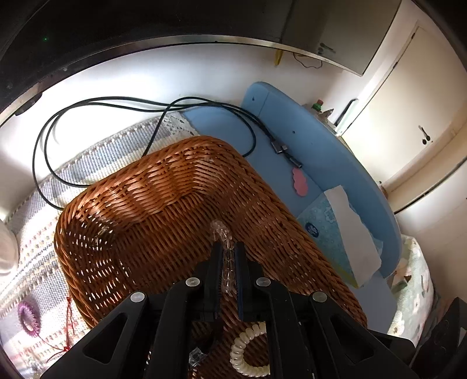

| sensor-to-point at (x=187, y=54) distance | 194mm |
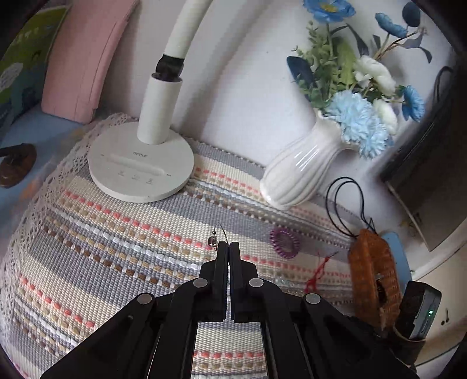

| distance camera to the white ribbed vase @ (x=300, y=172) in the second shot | 238mm |
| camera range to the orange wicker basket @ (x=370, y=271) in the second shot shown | 220mm |
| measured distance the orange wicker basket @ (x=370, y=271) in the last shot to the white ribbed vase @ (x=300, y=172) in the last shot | 218mm |
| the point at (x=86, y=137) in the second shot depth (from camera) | 206mm |
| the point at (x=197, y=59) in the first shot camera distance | 214mm |
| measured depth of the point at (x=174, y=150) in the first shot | 157mm |
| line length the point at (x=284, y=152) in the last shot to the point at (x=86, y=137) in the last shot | 316mm |
